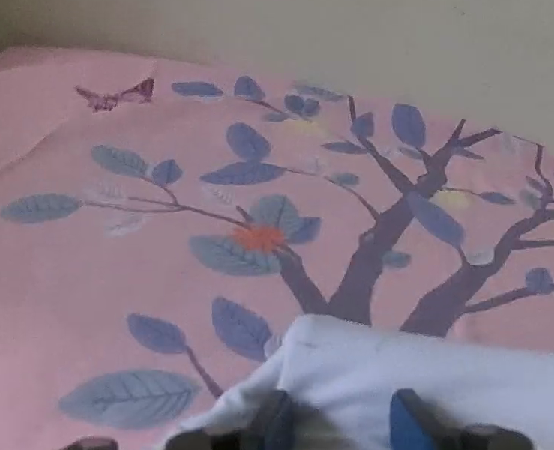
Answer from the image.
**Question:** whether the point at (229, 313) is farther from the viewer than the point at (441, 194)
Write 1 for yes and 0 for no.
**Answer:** 0

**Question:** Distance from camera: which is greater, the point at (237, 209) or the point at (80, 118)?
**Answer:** the point at (80, 118)

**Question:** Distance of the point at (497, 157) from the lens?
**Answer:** roughly 397 mm

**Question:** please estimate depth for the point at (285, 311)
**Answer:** roughly 221 mm

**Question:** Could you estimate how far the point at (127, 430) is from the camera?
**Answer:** roughly 166 mm

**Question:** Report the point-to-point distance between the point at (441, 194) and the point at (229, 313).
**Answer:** roughly 172 mm

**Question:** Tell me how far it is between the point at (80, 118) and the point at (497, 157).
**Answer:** roughly 295 mm

